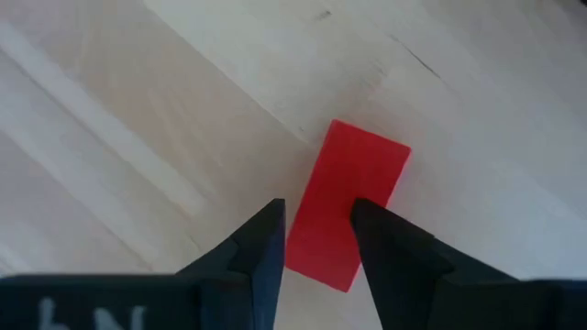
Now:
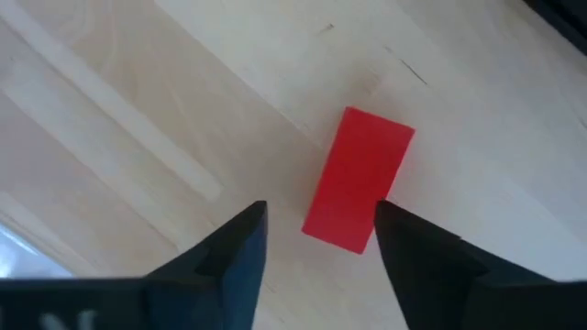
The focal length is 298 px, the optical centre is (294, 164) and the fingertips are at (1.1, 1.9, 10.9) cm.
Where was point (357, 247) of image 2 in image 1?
[342, 284]
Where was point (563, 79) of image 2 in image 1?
out of view
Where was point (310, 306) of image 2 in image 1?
out of view
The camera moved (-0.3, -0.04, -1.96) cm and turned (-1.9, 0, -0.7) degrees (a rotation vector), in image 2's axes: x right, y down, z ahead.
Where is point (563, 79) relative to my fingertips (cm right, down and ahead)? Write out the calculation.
Same point in image 1: out of view, so can't triangulate
Depth: about 12.4 cm
Right of the camera: about 11.4 cm
Down from the camera: about -3.6 cm
Offset = (right, down, depth) - fingertips = (11.4, -3.6, 12.4) - (1.1, 1.9, 10.9) = (10.3, -5.5, 1.5) cm
Between the fingers? no
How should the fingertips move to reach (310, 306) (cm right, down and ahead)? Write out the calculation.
Same point in image 1: out of view, so can't triangulate
Depth: about 16.0 cm
Right of the camera = (x - centre x) * depth / focal length = (310 - 294) * 16.0 / 298 = 0.9 cm
Down from the camera = (y - centre y) * depth / focal length = (306 - 164) * 16.0 / 298 = 7.6 cm
Offset = (right, down, depth) - fingertips = (0.9, 7.6, 16.0) - (1.1, 1.9, 10.9) = (-0.2, 5.7, 5.1) cm
Between the fingers? no
